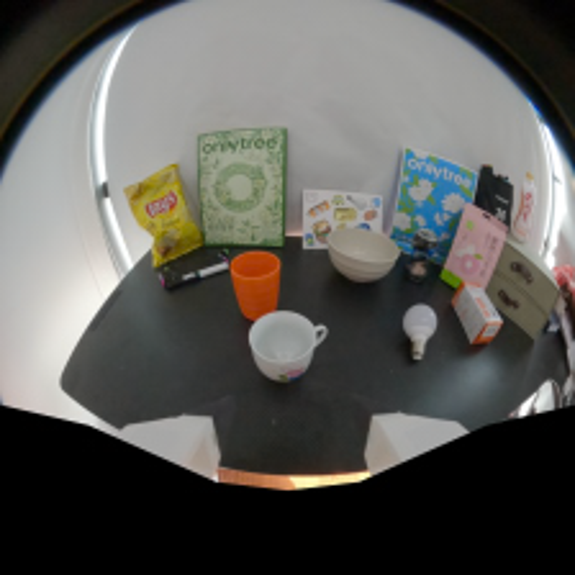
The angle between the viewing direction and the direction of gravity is 52 deg.
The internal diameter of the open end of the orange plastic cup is 66mm.
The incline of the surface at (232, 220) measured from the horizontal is 86 deg.
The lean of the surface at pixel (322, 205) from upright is 16 deg.
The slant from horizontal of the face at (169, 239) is 87 deg.
